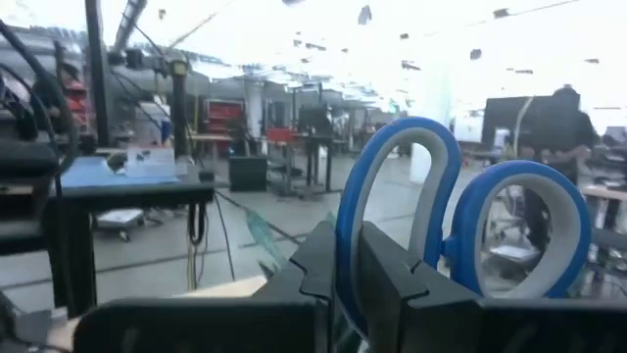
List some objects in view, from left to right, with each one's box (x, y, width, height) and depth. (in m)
1. white box: [125, 146, 52, 31], 0.873 m
2. black bin: [229, 156, 38, 35], 4.868 m
3. black monitor: [481, 96, 72, 53], 2.722 m

